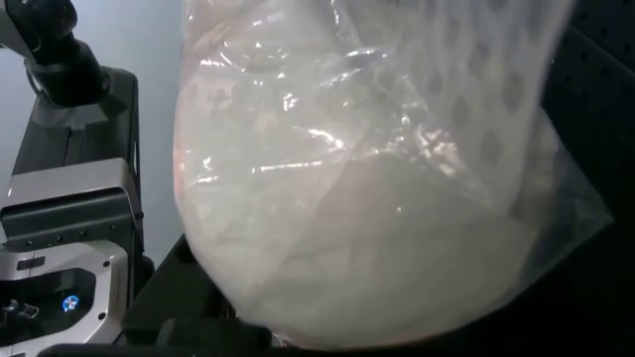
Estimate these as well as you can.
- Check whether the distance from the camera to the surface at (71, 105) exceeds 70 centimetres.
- No.
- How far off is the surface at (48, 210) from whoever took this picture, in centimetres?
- That's 40.2 centimetres.
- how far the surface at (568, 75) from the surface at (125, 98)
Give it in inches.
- That's roughly 22.9 inches.
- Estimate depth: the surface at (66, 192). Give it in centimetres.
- Estimated at 40.5 centimetres.
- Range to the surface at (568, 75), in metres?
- Around 0.315 metres.
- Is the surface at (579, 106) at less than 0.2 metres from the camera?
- No.
